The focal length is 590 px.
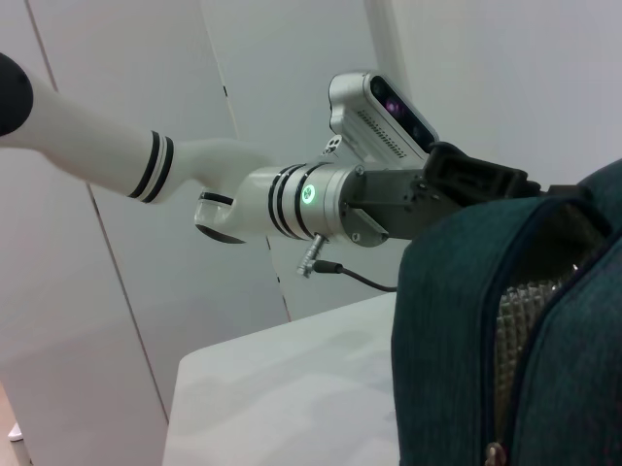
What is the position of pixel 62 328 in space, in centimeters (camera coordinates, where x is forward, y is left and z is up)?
(143.5, 61.5, -22.7)

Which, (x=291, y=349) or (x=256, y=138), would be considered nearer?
(x=291, y=349)

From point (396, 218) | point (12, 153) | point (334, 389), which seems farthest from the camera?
point (12, 153)

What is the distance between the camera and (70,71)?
1450 millimetres

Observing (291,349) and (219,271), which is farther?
(219,271)

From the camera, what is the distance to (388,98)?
45.4 centimetres

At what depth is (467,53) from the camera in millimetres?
1004

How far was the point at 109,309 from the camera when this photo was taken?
1.44 metres

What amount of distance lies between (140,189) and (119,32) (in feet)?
3.69

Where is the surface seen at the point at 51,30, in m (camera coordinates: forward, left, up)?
(1.436, 0.644, 0.494)

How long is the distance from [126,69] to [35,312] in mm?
629

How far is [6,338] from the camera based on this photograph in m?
1.43

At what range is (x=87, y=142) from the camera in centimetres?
44.6

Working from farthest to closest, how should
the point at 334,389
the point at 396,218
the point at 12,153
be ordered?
1. the point at 12,153
2. the point at 334,389
3. the point at 396,218

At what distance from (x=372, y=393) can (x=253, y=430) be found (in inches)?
4.23

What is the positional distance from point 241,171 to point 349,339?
0.801 ft

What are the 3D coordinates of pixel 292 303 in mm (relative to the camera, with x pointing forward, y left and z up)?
(1534, 66, -180)

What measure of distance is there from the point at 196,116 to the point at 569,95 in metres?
0.97

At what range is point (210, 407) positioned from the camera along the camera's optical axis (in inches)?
22.02

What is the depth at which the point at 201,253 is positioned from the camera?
1471mm

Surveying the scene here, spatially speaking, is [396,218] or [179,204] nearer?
[396,218]

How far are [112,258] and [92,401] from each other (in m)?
0.37

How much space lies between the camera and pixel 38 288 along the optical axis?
141.3cm
